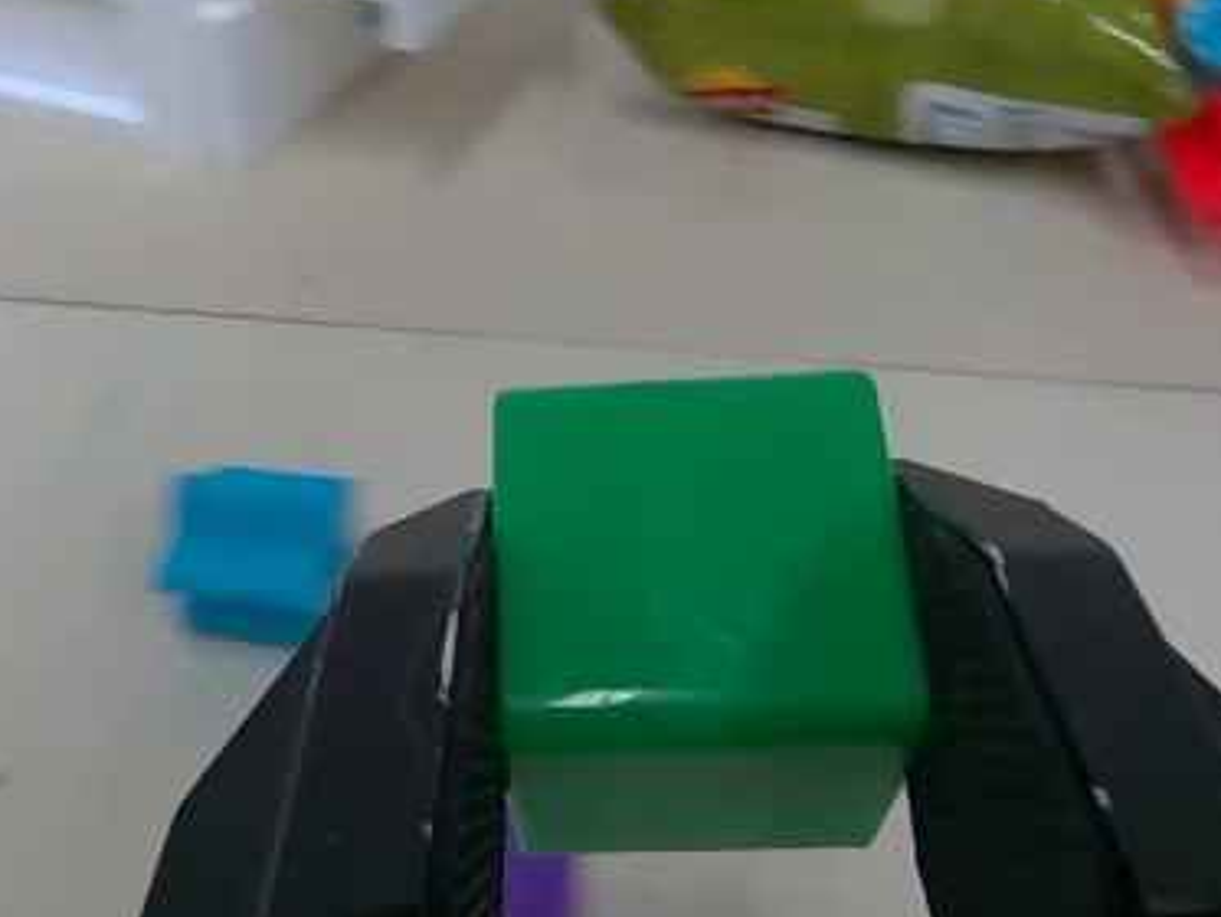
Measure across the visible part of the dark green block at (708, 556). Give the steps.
Physical size: about 3.6 cm
Edge pixels: (702, 382), (719, 850)
Size in the image = sqrt((719 - 702)^2 + (850 - 382)^2) = 468 px
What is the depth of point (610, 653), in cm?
8.5
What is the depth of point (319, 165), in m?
0.399
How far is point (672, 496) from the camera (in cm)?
9.1
